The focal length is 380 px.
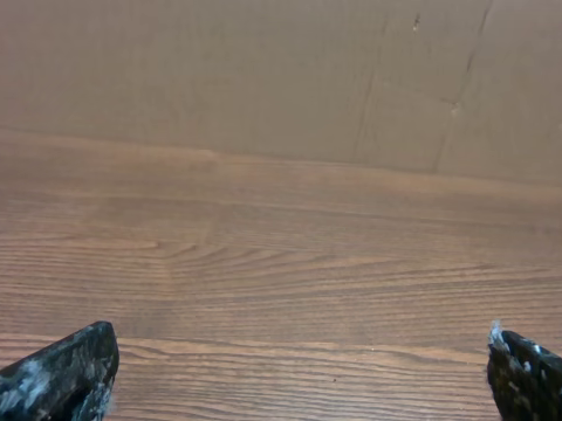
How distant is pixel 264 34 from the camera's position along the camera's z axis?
0.538 metres

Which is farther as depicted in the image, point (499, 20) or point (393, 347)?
point (499, 20)

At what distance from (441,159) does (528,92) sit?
0.167 meters

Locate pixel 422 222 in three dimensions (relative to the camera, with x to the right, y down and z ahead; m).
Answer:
(0.186, 0.016, 0.490)

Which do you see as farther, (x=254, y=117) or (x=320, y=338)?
(x=254, y=117)

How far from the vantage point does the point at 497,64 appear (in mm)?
558

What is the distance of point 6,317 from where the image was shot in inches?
11.90

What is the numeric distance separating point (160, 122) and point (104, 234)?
25.4 centimetres

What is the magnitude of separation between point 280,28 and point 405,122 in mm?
241

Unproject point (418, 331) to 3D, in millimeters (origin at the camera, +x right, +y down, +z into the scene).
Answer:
(121, 107, 326)

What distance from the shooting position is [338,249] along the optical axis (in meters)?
0.419

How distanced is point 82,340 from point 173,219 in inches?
14.36

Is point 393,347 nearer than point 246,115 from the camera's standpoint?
Yes

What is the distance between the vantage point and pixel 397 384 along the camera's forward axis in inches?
10.98

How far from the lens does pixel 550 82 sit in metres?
0.571

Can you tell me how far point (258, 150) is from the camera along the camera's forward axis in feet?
2.044

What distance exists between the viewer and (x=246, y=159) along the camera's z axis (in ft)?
1.968
